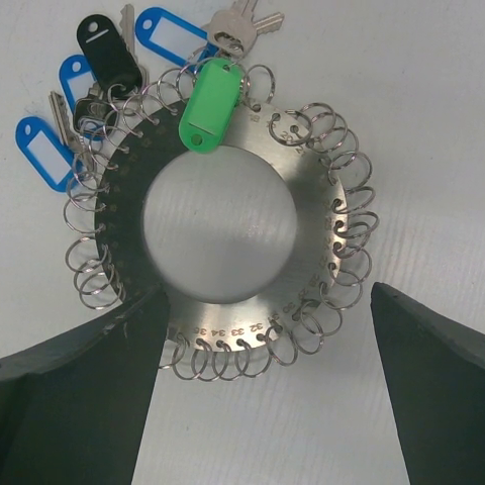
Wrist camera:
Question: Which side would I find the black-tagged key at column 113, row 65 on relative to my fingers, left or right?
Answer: Relative to the end effector, the black-tagged key at column 113, row 65 falls on the left.

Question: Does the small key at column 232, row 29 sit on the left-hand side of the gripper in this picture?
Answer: yes

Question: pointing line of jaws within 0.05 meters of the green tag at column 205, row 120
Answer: yes

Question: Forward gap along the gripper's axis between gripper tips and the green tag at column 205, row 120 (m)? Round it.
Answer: The approach-axis offset between the TCP and the green tag at column 205, row 120 is 0.10 meters.

